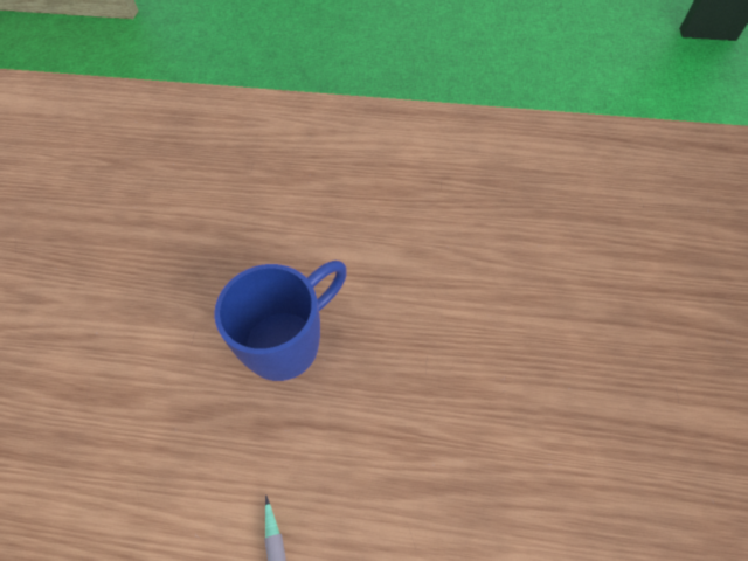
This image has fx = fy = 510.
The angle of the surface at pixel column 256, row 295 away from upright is 4 degrees.
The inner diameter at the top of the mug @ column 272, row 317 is 7.2 cm.
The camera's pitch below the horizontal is 59 degrees.
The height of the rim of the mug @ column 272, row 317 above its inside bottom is 6.8 cm.
